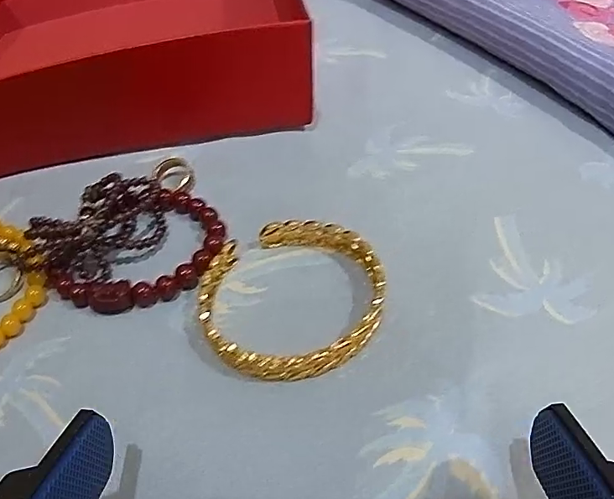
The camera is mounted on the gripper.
Give me the difference in range between the spot at pixel (71, 194) and the spot at pixel (12, 246), the first being farther.
A: 2.1 cm
B: 1.3 cm
C: 3.2 cm
D: 0.9 cm
Answer: C
Can you measure the spot at pixel (154, 457) to the spot at pixel (71, 194)?
A: 45.2 cm
B: 85.1 cm
C: 12.8 cm
D: 24.0 cm
Answer: C
From the camera, how far is the spot at pixel (114, 269)?
A: 11.4 cm
B: 27.1 cm
C: 17.6 cm
Answer: C
Along the viewing direction, how far away is the spot at pixel (361, 348)?
A: 6.8 cm
B: 10.1 cm
C: 14.8 cm
Answer: C
